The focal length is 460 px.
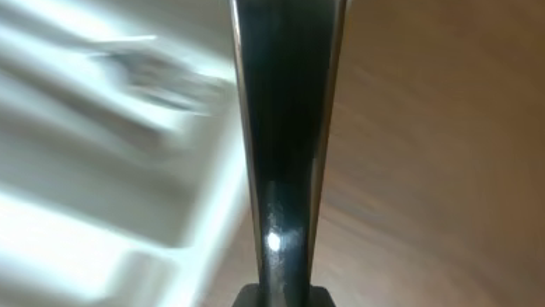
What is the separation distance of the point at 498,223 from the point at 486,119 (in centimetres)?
7.4

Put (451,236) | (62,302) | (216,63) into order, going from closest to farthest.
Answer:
(216,63) < (62,302) < (451,236)

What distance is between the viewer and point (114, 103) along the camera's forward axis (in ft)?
0.88

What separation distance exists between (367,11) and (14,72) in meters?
0.21

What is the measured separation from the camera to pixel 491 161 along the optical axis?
11.92 inches

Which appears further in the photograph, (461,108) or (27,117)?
(461,108)

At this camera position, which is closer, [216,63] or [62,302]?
[216,63]

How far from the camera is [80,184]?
27.6 centimetres

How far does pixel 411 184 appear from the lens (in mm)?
301

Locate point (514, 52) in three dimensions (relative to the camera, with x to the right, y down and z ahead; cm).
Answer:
(15.7, -6.5, 28.8)

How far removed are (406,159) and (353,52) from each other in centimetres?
7.8

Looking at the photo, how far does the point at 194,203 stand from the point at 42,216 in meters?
0.10

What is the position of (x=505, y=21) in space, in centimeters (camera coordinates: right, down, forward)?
(14.8, -8.4, 28.3)

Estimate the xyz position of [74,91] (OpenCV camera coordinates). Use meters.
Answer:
(-0.115, -0.036, 0.266)

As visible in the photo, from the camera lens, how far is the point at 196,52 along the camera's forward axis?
0.862ft

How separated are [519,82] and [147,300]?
27.6 centimetres

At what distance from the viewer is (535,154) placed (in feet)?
1.00

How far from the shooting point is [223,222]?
243 millimetres

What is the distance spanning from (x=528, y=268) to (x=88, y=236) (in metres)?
0.30

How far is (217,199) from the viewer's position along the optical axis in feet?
0.79

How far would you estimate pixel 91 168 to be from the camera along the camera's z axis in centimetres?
27.5

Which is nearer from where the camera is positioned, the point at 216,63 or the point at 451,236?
the point at 216,63

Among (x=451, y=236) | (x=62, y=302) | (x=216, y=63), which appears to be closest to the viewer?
(x=216, y=63)
